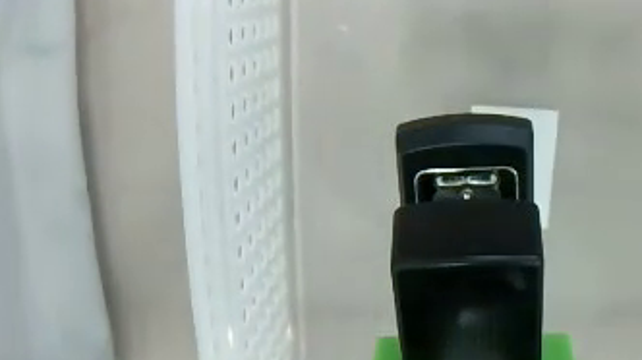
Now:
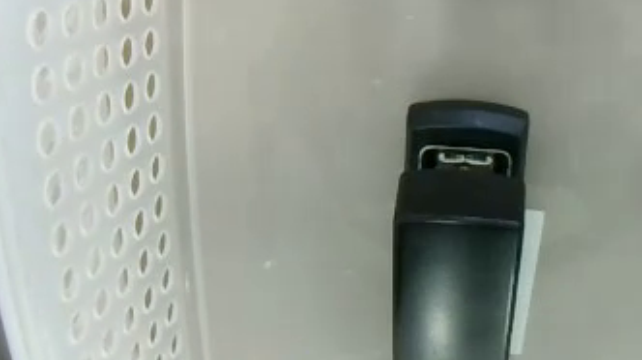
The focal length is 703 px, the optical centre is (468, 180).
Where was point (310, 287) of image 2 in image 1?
[386, 182]
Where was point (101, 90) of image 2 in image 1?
[253, 15]
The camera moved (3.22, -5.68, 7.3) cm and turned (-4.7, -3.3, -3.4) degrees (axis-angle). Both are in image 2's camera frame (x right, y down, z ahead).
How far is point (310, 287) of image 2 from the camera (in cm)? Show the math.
Match in image 1: (386, 182)
Lens distortion: small
With the camera's turn undone = (386, 182) rotated by (4.7, 3.3, 3.4) degrees = (428, 121)
Parallax in y = 121 - 287 = -166 px
Pixels from centre = 121 - 180 = -59 px
Depth = (focal length * move down - pixels from centre * move ahead) / parallax = (703 * (-5.68) - (-59) * 7.3) / (-166) = (-3993.04 - (-430.7)) / (-166) = -3562.34 / (-166) = 21.5 cm
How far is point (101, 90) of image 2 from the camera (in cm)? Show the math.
Match in image 1: (253, 15)
Lens distortion: too large to triangulate
Depth: about 15.4 cm
